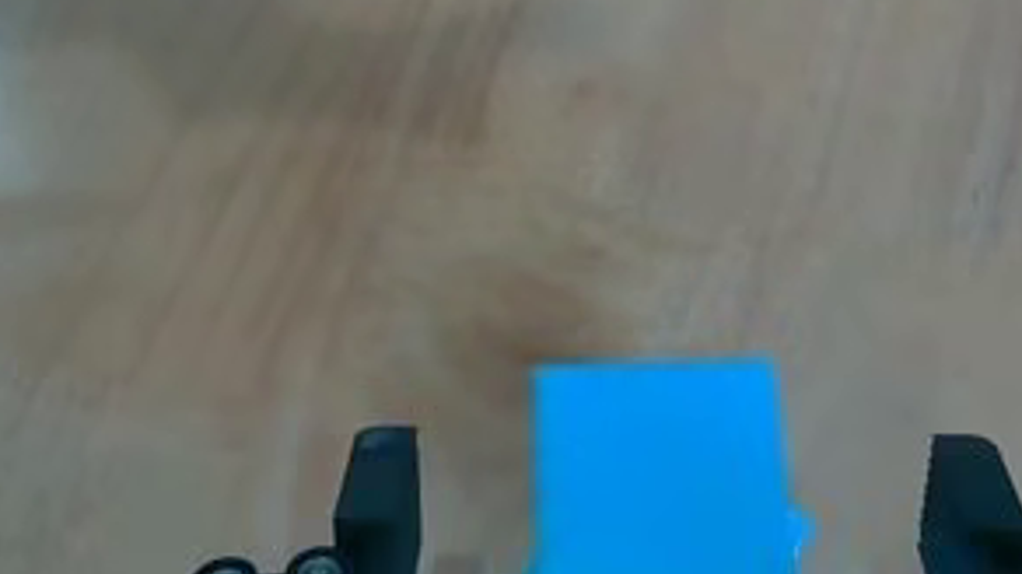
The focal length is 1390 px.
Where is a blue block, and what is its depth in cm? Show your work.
Pixel: (666, 561)
Edge pixels: (537, 513), (789, 504)
Size in the image = √((789 - 537)² + (513 - 504)²) = 252 px
Actual size ≈ 3.5 cm
Depth = focal length · actual size / size in the image = 1390 · 3.5 / 252 = 19.3 cm
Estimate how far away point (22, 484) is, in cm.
22.7
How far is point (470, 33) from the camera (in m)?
0.271
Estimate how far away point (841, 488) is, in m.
0.224
